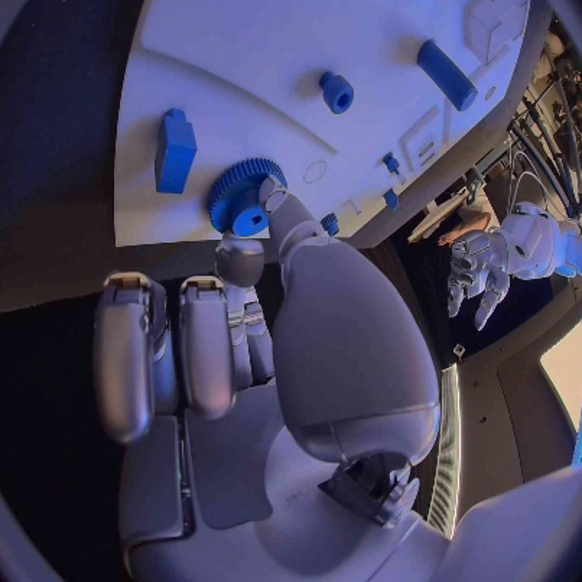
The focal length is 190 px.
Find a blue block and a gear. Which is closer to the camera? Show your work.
Blue block: at (174, 149), depth ≈ 5.9 cm
Gear: at (243, 197), depth ≈ 11.9 cm
Comparison: 5.9 < 11.9
Closer: blue block
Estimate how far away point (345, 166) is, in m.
0.17
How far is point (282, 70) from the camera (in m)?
0.06
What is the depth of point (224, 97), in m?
0.07
